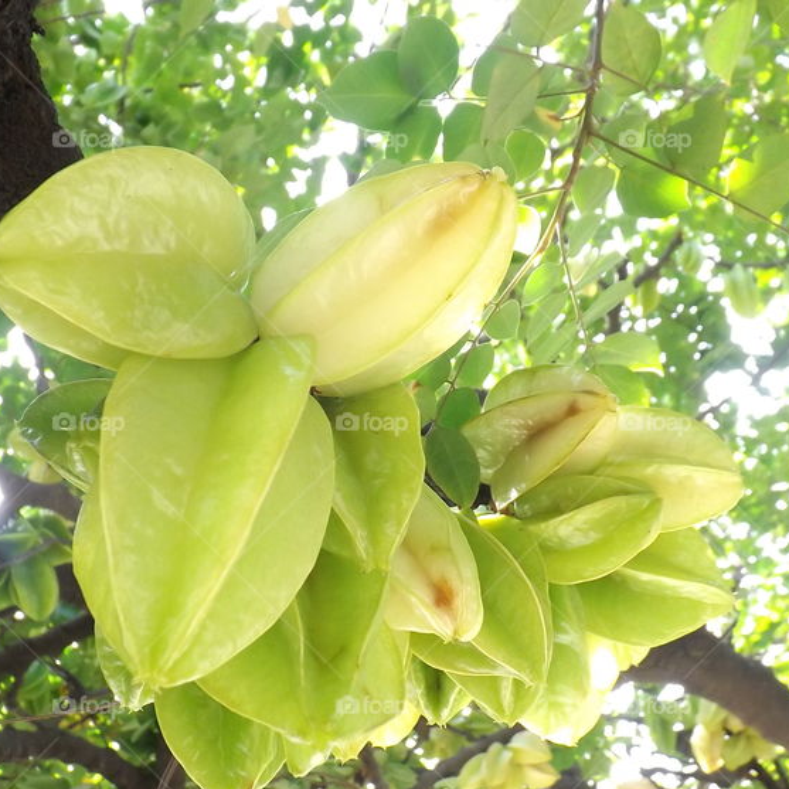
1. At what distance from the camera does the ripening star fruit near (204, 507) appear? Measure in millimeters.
Somewhere near 365 mm.
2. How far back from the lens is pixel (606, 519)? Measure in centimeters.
Pixel (606, 519) sits about 47.2 cm away.
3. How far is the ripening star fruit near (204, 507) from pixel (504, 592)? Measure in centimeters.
Just about 12.9 cm.
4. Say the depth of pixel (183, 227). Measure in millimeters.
Its depth is about 407 mm.
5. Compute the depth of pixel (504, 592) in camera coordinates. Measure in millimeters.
Roughly 449 mm from the viewpoint.
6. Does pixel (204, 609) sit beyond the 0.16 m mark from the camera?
yes
